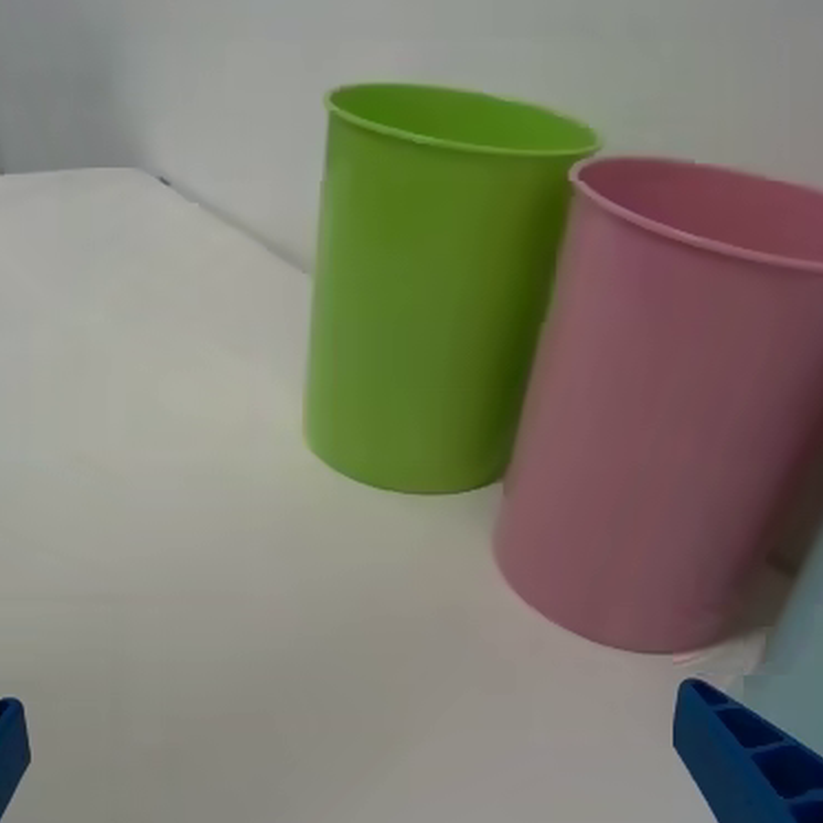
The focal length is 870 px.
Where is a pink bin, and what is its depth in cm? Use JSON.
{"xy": [687, 396], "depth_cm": 38.3}
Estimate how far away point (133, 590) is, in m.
0.457
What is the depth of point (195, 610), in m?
0.450
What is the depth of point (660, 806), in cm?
38.3
